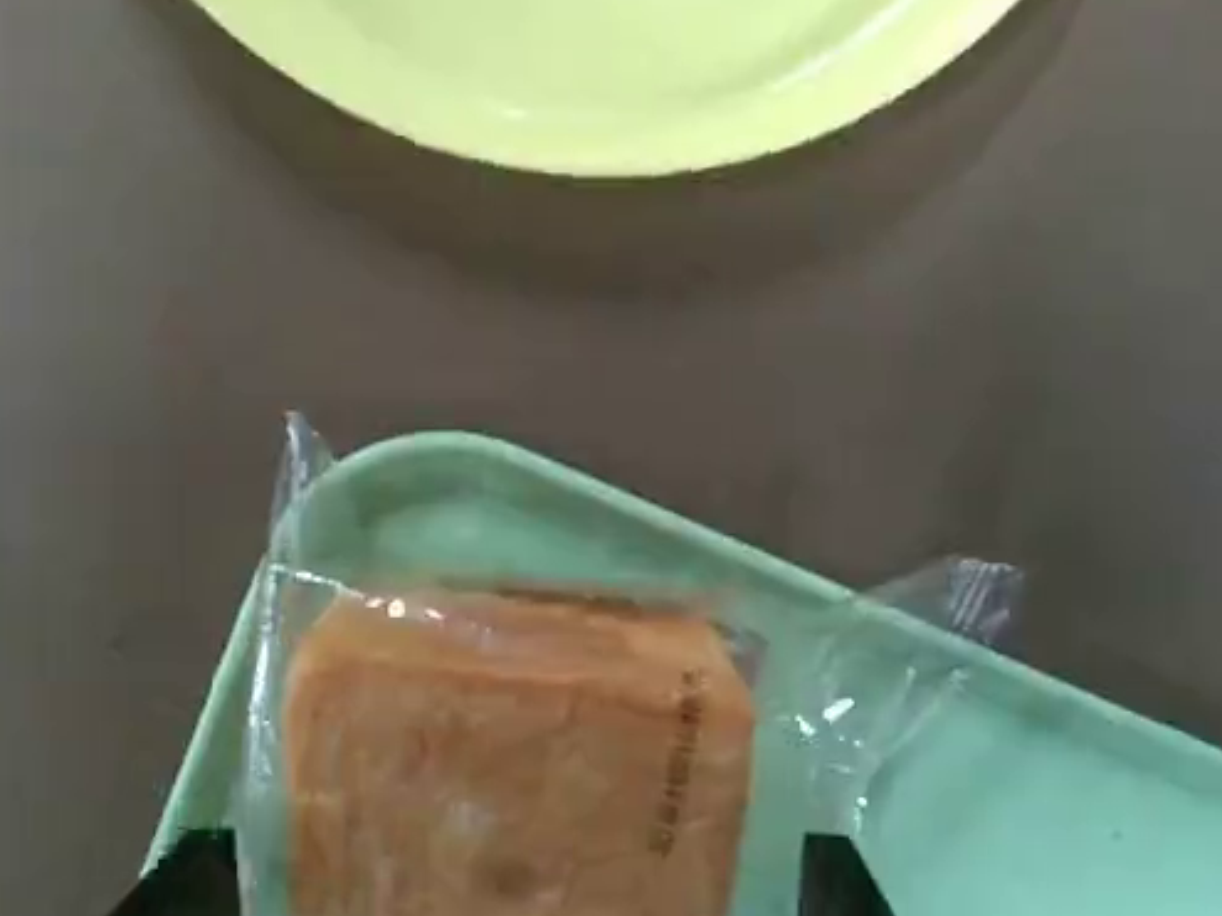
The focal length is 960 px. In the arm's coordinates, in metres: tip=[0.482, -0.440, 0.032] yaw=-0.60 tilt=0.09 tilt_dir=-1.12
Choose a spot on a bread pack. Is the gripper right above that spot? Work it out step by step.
Bread pack: pixel (499, 833)
Where the gripper would land: (526, 847)
Error right in the picture ≈ -0.004 m
Error up in the picture ≈ 0.008 m
Picture right, in the arm's axes = (cos(yaw), sin(yaw)) = (cos(-0.60), sin(-0.60)) = (0.825, -0.565)
Picture up, in the arm's axes = (-sin(yaw), cos(yaw)) = (0.565, 0.825)
Move = error right * picture right + error up * picture up = -0.004 * (0.825, -0.565) + 0.008 * (0.565, 0.825) = (0.001, 0.009) m
Target = tip + move = (0.482, -0.440) + (0.001, 0.009) = (0.483, -0.431) m
Distance to move = sqrt(0.001^2 + 0.009^2) = 0.009 m
Lined up (within 0.02 m)? 0.009 < 0.02, so yes
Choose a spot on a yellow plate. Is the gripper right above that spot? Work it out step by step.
Yellow plate: pixel (623, 28)
Where the gripper would land: (526, 847)
Error right in the picture ≈ 0.019 m
Error up in the picture ≈ 0.134 m
Picture right, in the arm's axes = (cos(yaw), sin(yaw)) = (cos(-0.60), sin(-0.60)) = (0.825, -0.565)
Picture up, in the arm's axes = (-sin(yaw), cos(yaw)) = (0.565, 0.825)
Move = error right * picture right + error up * picture up = 0.019 * (0.825, -0.565) + 0.134 * (0.565, 0.825) = (0.091, 0.100) m
Target = tip + move = (0.482, -0.440) + (0.091, 0.100) = (0.573, -0.340) m
Distance to move = sqrt(0.091^2 + 0.100^2) = 0.135 m
Lined up (within 0.02 m)? 0.135 >= 0.02, so no
